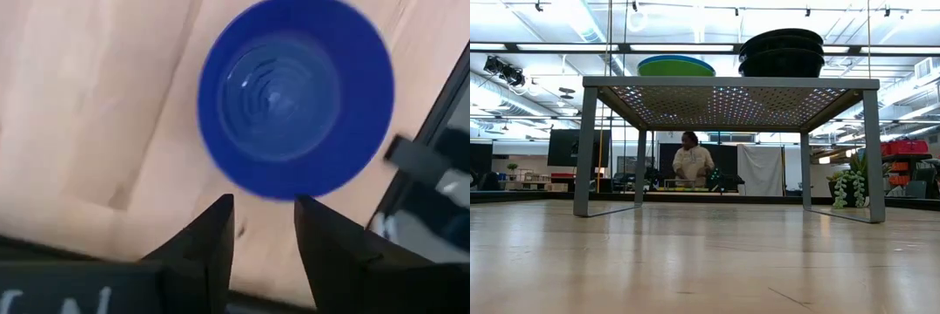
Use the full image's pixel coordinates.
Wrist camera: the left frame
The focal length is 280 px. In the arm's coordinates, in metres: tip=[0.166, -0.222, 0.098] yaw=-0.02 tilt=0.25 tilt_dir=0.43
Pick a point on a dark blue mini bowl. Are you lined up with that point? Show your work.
Dark blue mini bowl: pixel (296, 96)
Where the gripper would land: (232, 164)
Gap right in the image ~ 0.053 m
Gap up in the image ~ 0.040 m
Image right, in the arm's axes = (cos(yaw), sin(yaw)) = (cos(-0.02), sin(-0.02)) = (1.000, -0.020)
Image up, in the arm's axes = (-sin(yaw), cos(yaw)) = (0.020, 1.000)
Move = gap right * image right + gap up * image up = 0.053 * (1.000, -0.020) + 0.040 * (0.020, 1.000) = (0.054, 0.039) m
Target = tip + move = (0.166, -0.222) + (0.054, 0.039) = (0.220, -0.183) m
Length of the move = sqrt(0.054**2 + 0.039**2) = 0.067 m
Lined up (within 0.02 m)? 0.067 >= 0.02, so no
